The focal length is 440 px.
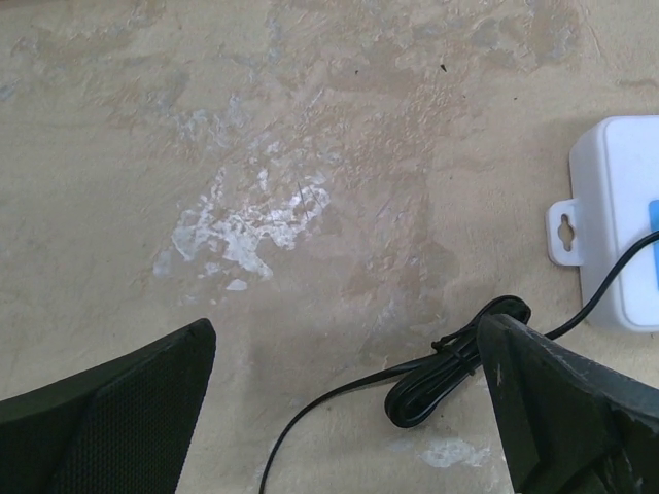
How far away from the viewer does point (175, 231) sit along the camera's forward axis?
0.192 metres

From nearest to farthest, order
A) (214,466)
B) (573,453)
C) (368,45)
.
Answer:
(573,453) < (214,466) < (368,45)

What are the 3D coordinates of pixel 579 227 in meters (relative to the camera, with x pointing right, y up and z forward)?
(0.099, 0.008, 0.166)

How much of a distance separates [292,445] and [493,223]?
119mm

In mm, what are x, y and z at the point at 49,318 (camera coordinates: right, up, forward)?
(-113, -29, 191)

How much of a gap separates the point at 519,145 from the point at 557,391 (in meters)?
0.122

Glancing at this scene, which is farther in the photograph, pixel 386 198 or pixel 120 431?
pixel 386 198

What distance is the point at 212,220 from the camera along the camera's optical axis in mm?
191

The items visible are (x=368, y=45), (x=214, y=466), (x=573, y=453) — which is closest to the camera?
(x=573, y=453)

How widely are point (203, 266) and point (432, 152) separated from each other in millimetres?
107

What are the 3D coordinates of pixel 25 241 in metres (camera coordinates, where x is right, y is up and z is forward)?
(-0.126, 0.002, 0.198)

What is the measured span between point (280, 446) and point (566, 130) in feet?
0.576

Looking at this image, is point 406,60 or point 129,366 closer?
point 129,366

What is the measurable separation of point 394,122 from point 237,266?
0.090 metres

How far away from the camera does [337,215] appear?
18.5 cm

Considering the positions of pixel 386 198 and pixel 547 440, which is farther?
pixel 386 198

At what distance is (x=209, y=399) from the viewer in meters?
0.179

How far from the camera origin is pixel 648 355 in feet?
0.531

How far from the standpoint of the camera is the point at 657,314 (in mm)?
137

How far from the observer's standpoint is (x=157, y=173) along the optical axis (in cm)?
19.7

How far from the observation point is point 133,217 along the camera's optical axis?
19.5 cm

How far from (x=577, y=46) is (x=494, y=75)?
4.0cm

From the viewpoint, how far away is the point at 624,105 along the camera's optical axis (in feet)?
0.586
